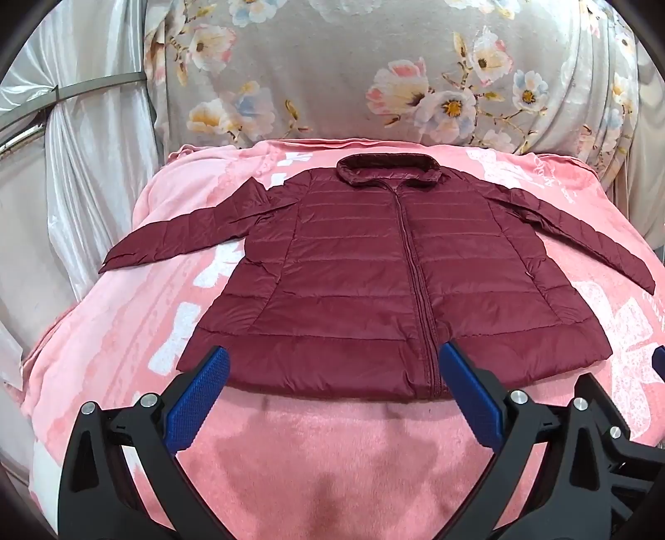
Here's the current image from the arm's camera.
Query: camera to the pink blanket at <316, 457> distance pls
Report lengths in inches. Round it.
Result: around 7 in
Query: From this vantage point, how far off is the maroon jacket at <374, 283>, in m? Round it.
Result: around 0.30 m
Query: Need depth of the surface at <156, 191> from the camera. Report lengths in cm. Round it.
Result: around 57 cm
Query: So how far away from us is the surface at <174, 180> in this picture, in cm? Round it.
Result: around 57 cm
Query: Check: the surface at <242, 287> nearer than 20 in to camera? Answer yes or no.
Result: yes
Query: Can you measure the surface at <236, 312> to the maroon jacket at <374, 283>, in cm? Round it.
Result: around 17 cm
